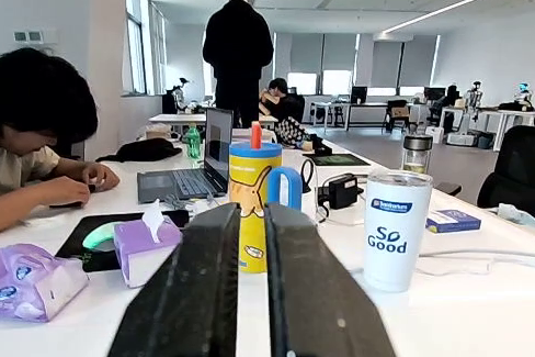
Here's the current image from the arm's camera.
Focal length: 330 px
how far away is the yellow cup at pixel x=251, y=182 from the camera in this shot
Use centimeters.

50.2 centimeters.

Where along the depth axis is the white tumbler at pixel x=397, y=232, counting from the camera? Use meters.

0.464 meters.

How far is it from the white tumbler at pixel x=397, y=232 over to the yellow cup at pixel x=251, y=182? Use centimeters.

21.8 centimeters.

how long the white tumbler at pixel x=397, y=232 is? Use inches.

7.1 inches.

